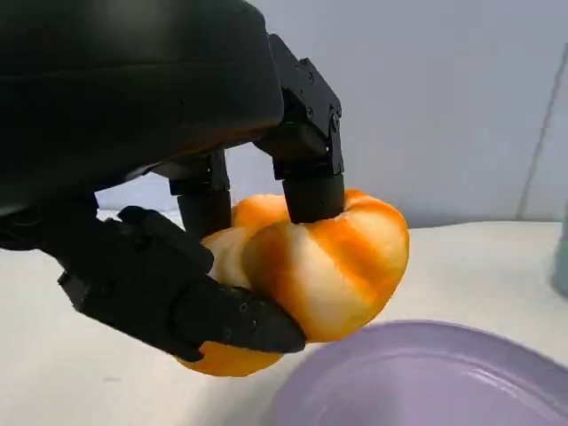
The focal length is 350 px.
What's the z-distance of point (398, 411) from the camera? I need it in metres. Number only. 0.215
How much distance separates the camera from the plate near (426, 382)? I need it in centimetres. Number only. 23.1
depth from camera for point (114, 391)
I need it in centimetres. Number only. 24.7
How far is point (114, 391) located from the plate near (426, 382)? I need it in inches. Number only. 8.6
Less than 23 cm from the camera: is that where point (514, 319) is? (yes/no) no
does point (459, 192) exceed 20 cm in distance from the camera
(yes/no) yes
